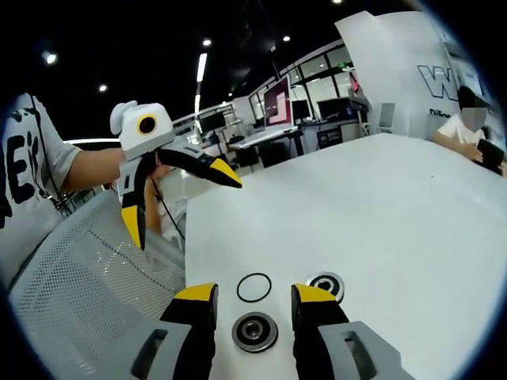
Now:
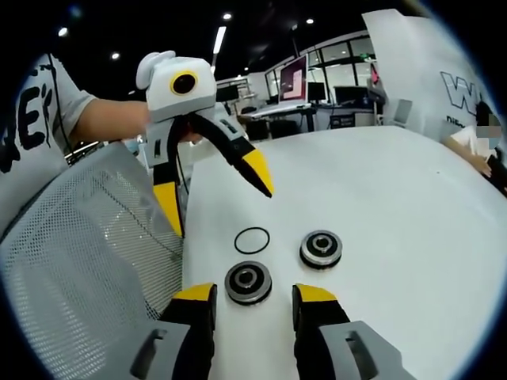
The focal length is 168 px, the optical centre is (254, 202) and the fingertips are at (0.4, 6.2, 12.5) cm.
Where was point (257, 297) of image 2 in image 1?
[266, 346]
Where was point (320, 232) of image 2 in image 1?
[321, 275]
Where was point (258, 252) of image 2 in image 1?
[261, 299]
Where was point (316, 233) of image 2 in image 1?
[317, 276]
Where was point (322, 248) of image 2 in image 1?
[324, 289]
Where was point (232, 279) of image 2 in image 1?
[239, 331]
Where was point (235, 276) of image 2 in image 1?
[242, 328]
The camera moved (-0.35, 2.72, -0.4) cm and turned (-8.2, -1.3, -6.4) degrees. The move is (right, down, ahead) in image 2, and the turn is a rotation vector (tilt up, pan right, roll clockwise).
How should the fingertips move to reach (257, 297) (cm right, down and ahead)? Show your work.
Match in image 1: (266, 346)
Lens distortion: too large to triangulate
Depth by eye ≈ 12.3 cm
Right of the camera ≈ 0.2 cm
Down from the camera ≈ 7.9 cm
From the fingertips = (right, down, depth) − fingertips = (0.2, 7.9, 12.3) − (0.4, 6.2, 12.5) = (-0.2, 1.7, -0.2) cm
Between the fingers? maybe
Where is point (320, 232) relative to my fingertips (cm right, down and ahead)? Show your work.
Match in image 1: (321, 275)
Lens distortion: too large to triangulate
Depth by eye ≈ 16.5 cm
Right of the camera ≈ 6.9 cm
Down from the camera ≈ 3.2 cm
From the fingertips = (right, down, depth) − fingertips = (6.9, 3.2, 16.5) − (0.4, 6.2, 12.5) = (6.5, -3.0, 4.0) cm
Between the fingers? no
